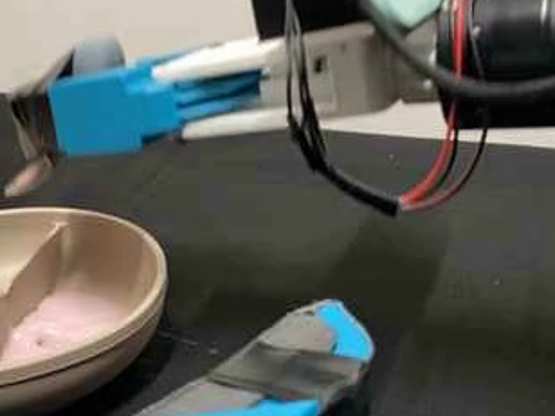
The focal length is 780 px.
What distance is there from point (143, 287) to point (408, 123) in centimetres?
31.4

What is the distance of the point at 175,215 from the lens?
0.53 m

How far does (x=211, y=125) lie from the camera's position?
32.7 centimetres

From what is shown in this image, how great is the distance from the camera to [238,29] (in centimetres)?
68.1

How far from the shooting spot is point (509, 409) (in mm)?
366

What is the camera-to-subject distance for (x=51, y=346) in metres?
0.39

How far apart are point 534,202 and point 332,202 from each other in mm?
133

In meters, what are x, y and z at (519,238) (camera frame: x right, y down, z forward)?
(0.149, 0.019, 0.498)

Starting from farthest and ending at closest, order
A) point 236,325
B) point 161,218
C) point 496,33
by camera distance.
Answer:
point 161,218 → point 236,325 → point 496,33

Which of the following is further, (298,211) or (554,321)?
(298,211)

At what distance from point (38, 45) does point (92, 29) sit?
6.4cm

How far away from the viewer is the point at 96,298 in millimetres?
442

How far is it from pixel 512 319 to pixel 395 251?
88mm

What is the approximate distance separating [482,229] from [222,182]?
0.18 m

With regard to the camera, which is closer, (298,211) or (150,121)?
(150,121)

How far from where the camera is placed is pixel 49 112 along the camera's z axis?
1.178ft

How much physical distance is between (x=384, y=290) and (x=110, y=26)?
394 millimetres

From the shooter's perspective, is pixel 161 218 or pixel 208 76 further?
pixel 161 218

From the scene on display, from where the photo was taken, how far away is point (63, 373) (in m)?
0.33

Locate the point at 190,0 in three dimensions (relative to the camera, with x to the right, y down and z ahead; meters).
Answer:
(-0.075, -0.177, 0.680)

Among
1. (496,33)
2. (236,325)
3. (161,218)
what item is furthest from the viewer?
(161,218)

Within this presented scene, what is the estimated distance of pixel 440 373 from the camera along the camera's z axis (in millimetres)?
388

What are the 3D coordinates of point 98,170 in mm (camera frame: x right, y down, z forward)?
(-137, -29, 593)
